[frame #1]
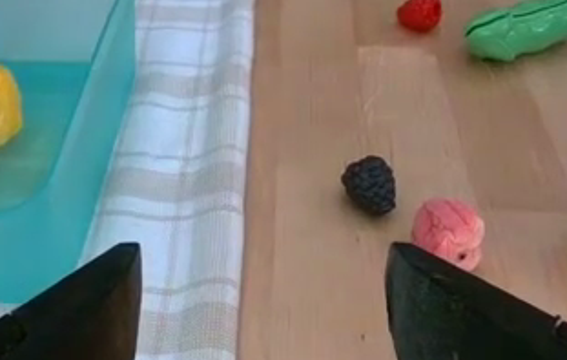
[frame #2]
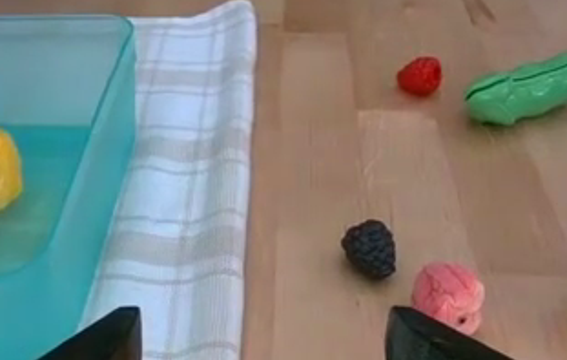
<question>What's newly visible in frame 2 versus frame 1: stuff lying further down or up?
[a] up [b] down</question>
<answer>a</answer>
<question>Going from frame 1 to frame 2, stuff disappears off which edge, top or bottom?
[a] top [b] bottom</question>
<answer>b</answer>
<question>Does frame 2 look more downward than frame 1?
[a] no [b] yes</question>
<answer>a</answer>
